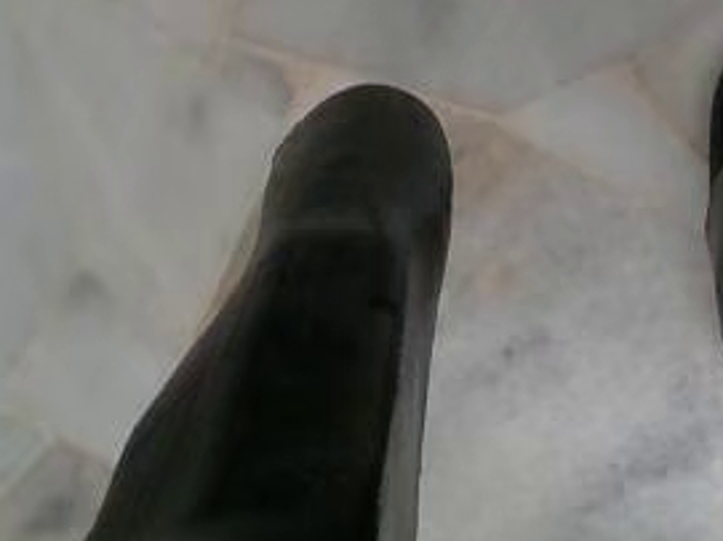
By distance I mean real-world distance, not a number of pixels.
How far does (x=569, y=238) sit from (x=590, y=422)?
117 millimetres

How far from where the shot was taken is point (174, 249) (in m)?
0.712

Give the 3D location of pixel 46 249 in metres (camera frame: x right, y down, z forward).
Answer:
(-0.202, -0.016, 0.734)

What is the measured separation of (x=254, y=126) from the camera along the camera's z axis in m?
0.678

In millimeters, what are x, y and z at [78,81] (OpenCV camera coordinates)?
(-177, -121, 699)

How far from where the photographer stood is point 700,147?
0.615 metres

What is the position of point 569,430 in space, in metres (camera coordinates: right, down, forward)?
(0.129, 0.099, 0.677)

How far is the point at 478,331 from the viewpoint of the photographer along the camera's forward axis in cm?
67.4

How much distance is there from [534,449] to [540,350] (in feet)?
0.210

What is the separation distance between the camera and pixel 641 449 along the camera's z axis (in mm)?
669

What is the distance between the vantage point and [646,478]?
26.51 inches

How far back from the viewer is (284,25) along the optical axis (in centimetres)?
65.7

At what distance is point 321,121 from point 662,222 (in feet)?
1.836

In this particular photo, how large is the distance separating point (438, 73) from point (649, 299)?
0.187 metres

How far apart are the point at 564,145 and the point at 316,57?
16.0 centimetres

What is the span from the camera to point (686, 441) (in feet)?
2.171

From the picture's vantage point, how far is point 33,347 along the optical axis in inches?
29.72
